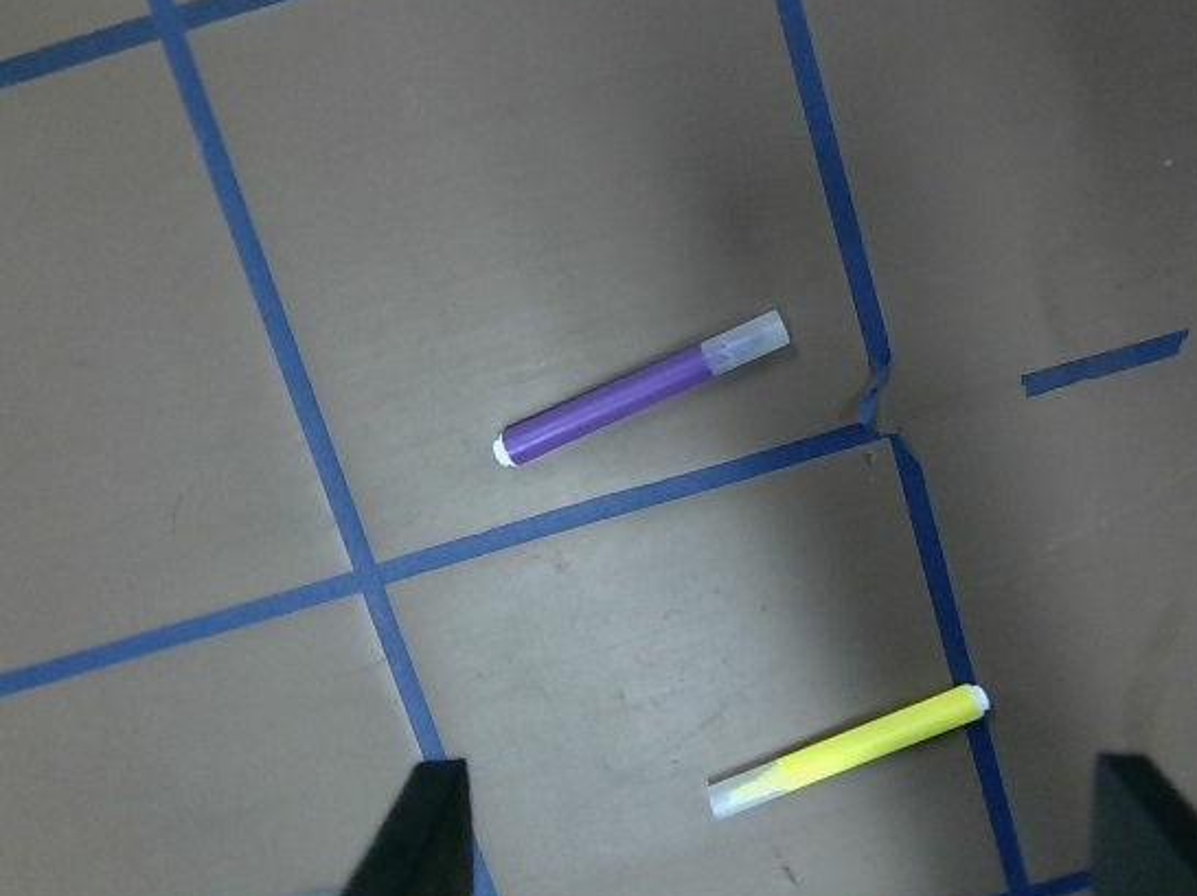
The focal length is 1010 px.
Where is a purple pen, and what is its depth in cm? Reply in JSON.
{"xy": [538, 434], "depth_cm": 42.4}
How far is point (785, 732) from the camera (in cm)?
46.1
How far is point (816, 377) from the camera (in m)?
0.434
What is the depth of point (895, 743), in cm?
45.2
